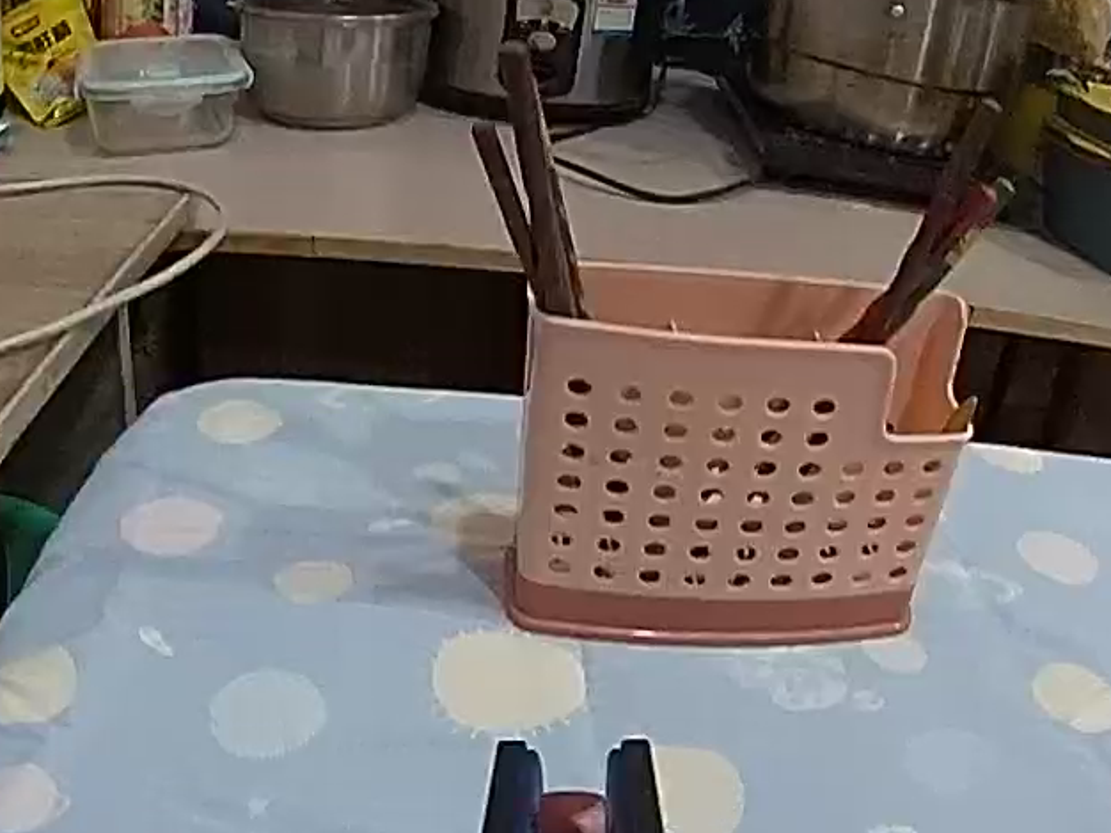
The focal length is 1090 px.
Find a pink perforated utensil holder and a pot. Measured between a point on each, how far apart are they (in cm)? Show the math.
Pink perforated utensil holder: at (723, 483), depth ≈ 42.9 cm
Pot: at (338, 43), depth ≈ 88.7 cm
Offset in the image plane ≈ 46.8 cm
Depth offset = 88.7 − 42.9 = 45.8 cm
Total distance = √(offset in the image plane² + depth offset²) = √(46.8² + 45.8²) = 65.5 cm
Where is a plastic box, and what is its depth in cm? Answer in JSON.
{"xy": [149, 91], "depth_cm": 79.4}
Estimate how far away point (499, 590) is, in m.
0.486
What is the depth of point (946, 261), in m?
0.376
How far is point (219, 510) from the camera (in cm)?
50.9
